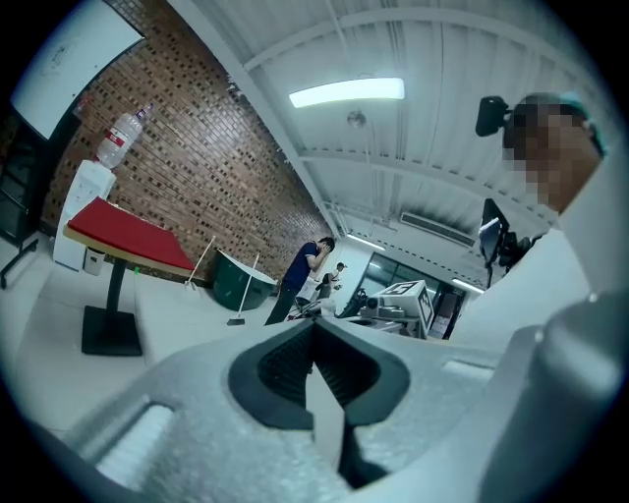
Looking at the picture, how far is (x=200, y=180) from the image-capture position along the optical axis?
1395 millimetres

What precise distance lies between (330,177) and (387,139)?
1567mm

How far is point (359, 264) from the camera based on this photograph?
5.125 m

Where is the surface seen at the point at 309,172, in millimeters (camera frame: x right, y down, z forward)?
(-101, -1614, 2937)

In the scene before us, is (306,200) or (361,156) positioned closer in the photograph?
(361,156)

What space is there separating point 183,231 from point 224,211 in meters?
0.595

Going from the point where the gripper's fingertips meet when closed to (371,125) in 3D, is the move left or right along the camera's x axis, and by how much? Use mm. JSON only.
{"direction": "right", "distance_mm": 722}

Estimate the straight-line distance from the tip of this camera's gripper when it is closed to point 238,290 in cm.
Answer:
198.3

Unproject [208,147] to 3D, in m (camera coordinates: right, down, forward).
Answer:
(-1.208, -1.165, 1.307)

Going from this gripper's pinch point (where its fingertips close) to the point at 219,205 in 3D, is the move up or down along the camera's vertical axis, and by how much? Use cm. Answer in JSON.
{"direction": "up", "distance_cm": 62.0}

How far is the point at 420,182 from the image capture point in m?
1.926

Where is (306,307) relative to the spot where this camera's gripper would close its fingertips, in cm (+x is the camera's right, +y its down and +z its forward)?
(-10.0, 64.7, 157.4)

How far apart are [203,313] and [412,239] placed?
4744 millimetres

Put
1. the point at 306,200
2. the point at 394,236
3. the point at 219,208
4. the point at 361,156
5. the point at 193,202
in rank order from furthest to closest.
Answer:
1. the point at 394,236
2. the point at 306,200
3. the point at 361,156
4. the point at 219,208
5. the point at 193,202

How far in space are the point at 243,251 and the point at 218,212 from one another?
0.787 metres

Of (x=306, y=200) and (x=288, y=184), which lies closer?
(x=288, y=184)

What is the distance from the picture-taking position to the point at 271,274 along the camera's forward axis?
3203 mm

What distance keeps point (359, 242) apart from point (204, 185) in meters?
4.903

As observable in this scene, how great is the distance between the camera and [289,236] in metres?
3.204

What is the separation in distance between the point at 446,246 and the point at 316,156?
12.121 ft

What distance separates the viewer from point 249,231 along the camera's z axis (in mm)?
2298

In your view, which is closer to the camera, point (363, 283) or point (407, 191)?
point (407, 191)

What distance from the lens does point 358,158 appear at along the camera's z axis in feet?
6.759

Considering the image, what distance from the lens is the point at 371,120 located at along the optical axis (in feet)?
4.718

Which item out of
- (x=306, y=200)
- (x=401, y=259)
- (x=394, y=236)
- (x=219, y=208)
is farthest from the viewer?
(x=401, y=259)

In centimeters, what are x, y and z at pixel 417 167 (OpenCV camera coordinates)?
(140.9, -111.2, 164.5)

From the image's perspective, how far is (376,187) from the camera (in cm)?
259.6
